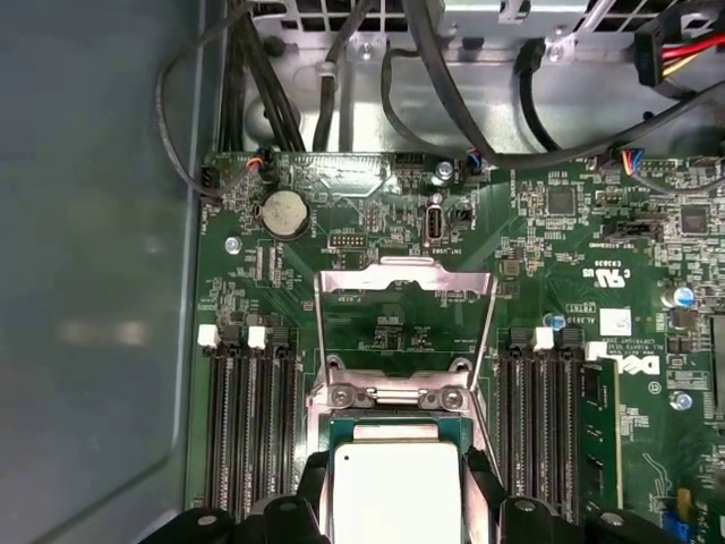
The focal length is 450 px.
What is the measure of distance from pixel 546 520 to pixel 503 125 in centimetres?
17.8

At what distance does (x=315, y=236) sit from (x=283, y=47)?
0.103 m

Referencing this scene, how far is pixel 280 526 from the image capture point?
0.097 metres

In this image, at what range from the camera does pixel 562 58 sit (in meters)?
0.219

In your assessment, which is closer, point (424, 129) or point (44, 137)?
point (44, 137)

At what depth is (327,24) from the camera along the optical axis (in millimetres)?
212

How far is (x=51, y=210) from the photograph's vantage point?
115 millimetres

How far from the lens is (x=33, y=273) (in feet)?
0.358

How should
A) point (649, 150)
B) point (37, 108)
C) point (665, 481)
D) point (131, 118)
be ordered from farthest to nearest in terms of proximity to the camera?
1. point (649, 150)
2. point (665, 481)
3. point (131, 118)
4. point (37, 108)

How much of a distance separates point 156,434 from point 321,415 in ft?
0.213

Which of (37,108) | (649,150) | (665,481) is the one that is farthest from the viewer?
(649,150)

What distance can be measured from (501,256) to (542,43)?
0.104m

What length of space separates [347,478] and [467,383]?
0.227ft

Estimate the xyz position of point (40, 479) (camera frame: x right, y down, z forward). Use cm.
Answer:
(-8.2, 5.1, 11.3)

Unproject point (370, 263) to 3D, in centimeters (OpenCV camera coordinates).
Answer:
(0.5, -0.7, 20.1)

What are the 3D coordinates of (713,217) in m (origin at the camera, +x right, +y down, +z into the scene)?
(0.155, -0.027, 0.196)

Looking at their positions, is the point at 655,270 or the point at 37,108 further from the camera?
the point at 655,270

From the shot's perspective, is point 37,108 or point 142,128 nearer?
point 37,108

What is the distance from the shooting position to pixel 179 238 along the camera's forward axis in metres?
0.190

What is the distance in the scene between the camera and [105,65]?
0.446ft

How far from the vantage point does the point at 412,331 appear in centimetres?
19.6

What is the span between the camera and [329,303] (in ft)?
0.645

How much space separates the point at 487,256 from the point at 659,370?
0.287 ft
